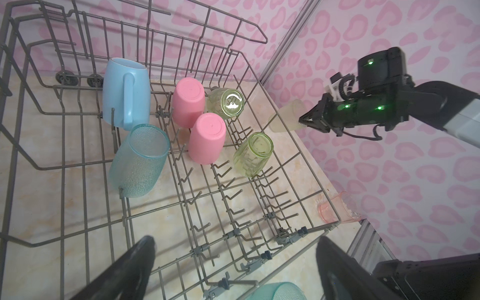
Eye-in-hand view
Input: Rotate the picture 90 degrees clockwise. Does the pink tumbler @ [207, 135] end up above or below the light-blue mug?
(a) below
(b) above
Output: a
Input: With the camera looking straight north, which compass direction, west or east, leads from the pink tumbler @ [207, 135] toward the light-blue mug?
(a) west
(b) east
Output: a
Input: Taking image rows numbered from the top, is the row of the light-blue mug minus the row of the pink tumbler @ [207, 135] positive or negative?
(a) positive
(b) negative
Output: b
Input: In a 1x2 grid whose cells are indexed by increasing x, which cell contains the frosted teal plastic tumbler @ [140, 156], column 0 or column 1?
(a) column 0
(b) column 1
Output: a
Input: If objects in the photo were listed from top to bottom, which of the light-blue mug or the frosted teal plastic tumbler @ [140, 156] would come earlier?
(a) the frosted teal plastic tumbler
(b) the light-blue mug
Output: b
